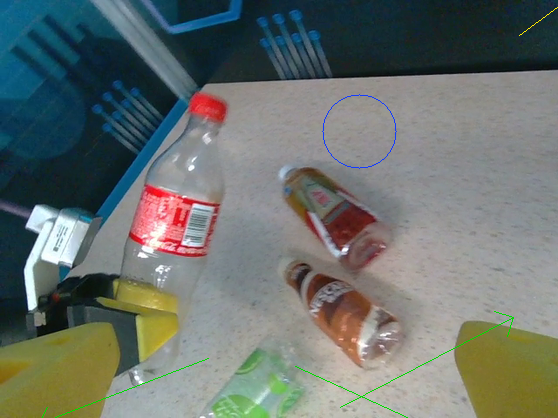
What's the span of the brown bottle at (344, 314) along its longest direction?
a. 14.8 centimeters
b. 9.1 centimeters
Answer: a
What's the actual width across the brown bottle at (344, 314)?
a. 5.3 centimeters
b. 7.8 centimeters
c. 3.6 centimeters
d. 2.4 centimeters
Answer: a
